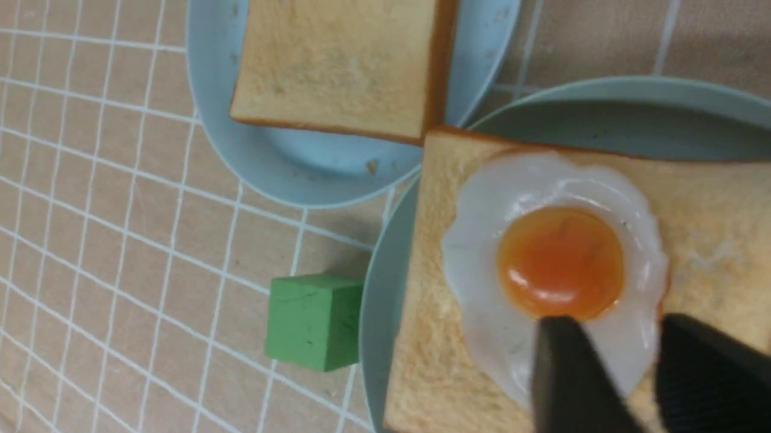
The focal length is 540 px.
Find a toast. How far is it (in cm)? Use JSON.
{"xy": [346, 59], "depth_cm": 23.8}
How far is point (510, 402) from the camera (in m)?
0.189
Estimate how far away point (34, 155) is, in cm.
42.4
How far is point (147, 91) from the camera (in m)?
0.346
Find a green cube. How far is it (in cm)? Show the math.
Pixel: (311, 341)
Edge pixels: (268, 319), (358, 325)
Size in pixels = √((358 − 268)² + (325 − 319)²) = 90 px
Real size ≈ 4.0 cm
Distance = focal length × real size ÷ size in pixels = 540 × 4.0 ÷ 90 = 24.0 cm
